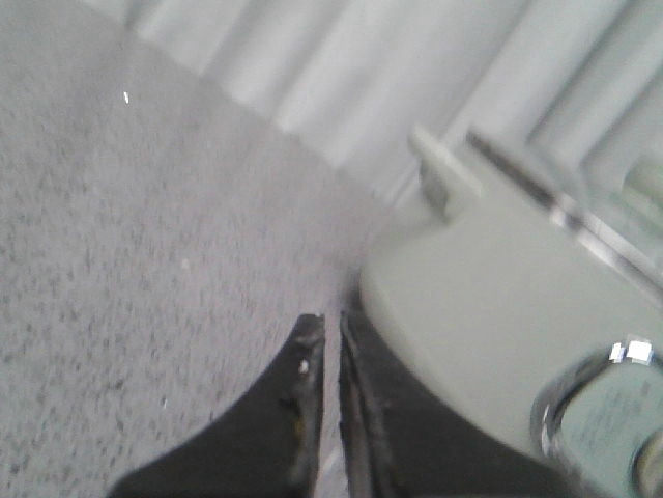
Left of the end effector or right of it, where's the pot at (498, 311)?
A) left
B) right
B) right
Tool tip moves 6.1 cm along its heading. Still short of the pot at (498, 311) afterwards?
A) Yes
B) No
A) Yes
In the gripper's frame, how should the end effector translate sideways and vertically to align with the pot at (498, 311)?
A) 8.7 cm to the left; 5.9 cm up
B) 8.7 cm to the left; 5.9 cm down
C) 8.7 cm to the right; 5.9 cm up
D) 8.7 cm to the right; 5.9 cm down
D) 8.7 cm to the right; 5.9 cm down
